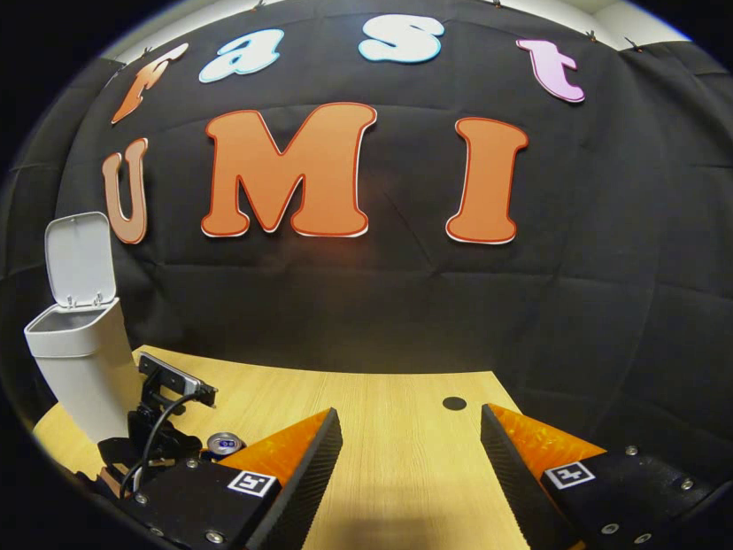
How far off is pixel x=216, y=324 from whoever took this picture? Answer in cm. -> 62.0 cm
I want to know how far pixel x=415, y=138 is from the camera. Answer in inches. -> 19.3 in
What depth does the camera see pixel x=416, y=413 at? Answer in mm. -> 515 mm
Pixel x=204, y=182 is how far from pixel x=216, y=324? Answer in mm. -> 375 mm
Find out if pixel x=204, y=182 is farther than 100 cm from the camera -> no
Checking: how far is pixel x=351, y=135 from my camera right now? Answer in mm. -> 486 mm
